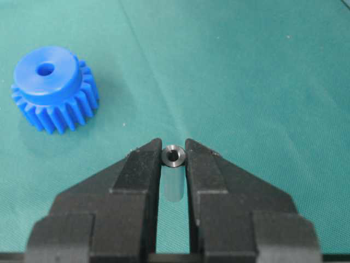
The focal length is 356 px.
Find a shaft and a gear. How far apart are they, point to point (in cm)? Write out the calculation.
Shaft: at (174, 155), depth ≈ 14.6 cm
Gear: at (55, 90), depth ≈ 26.2 cm
Gap in the image plane ≈ 9.6 cm
Depth gap = 26.2 - 14.6 = 11.6 cm
Distance = sqrt(gap in the image plane^2 + depth gap^2) = sqrt(9.6^2 + 11.6^2) = 15.1 cm
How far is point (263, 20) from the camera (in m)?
0.358
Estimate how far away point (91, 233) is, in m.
0.078
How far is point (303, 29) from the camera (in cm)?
35.0
